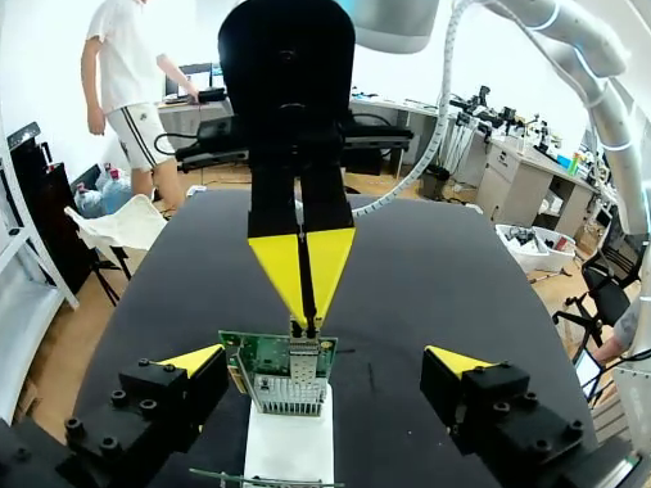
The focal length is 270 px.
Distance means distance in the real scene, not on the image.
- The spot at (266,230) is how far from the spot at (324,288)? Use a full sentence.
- A straight line from the spot at (324,288) to the spot at (266,230) would be 3.7 centimeters long.
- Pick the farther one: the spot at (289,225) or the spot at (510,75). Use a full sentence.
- From the camera's viewpoint, the farther of the spot at (289,225) and the spot at (510,75) is the spot at (510,75).
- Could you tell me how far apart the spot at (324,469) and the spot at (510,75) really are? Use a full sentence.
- The vector from the spot at (324,469) to the spot at (510,75) has a length of 345.6 centimeters.
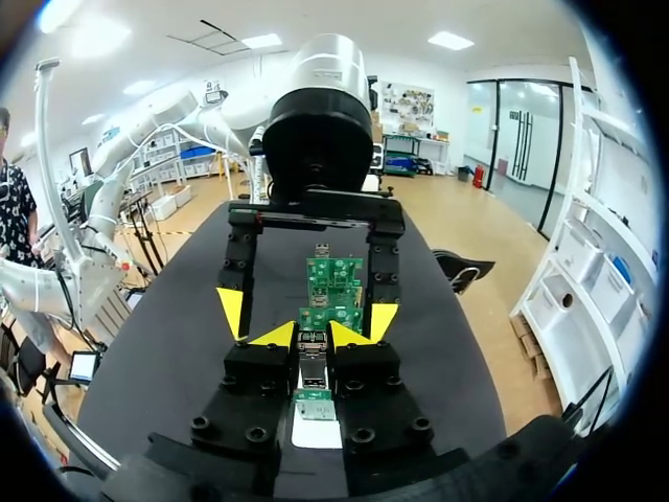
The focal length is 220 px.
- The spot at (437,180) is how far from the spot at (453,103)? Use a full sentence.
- A straight line from the spot at (453,103) to the spot at (437,180) would be 189.4 centimeters long.
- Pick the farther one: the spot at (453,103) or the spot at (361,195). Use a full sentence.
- From the camera's viewpoint, the farther of the spot at (453,103) and the spot at (361,195) is the spot at (453,103).
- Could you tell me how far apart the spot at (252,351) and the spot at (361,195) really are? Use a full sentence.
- The vector from the spot at (252,351) to the spot at (361,195) has a length of 12.9 centimeters.
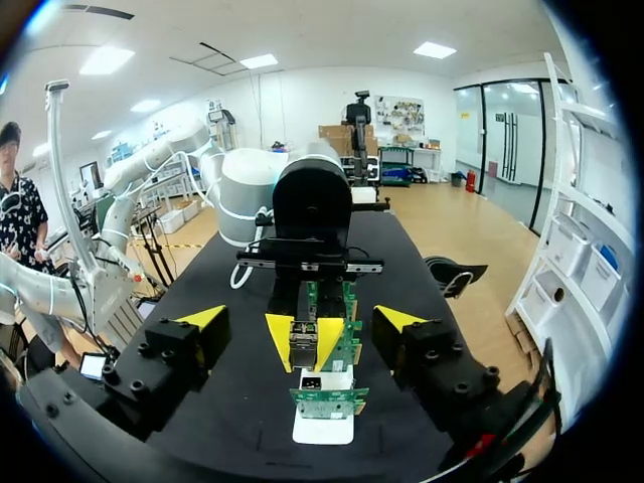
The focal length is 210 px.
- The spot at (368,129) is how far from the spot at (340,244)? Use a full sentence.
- A straight line from the spot at (340,244) to the spot at (368,129) would be 341.8 centimeters long.
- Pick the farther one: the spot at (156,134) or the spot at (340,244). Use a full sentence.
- From the camera's viewpoint, the farther of the spot at (156,134) and the spot at (340,244) is the spot at (156,134).
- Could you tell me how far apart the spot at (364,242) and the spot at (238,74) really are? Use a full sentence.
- The vector from the spot at (364,242) to the spot at (238,74) has a length of 452.6 centimeters.
